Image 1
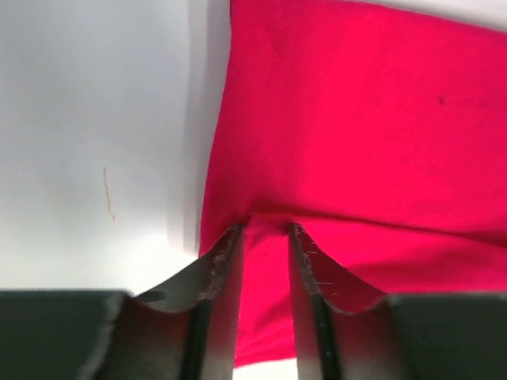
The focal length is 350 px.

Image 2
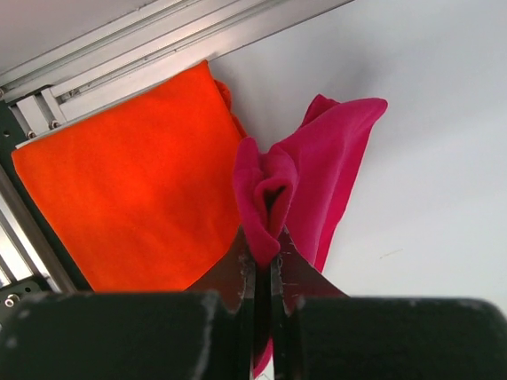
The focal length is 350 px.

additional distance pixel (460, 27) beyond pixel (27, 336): 26.3 cm.
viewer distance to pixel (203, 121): 30.5 cm.
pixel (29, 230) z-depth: 38.8 cm.
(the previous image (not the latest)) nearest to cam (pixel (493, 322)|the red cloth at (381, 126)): Pixel (493, 322).
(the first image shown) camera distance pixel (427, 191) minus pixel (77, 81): 4.8 cm.
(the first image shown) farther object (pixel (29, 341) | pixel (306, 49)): Pixel (306, 49).
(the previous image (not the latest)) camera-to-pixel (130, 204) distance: 14.7 cm.
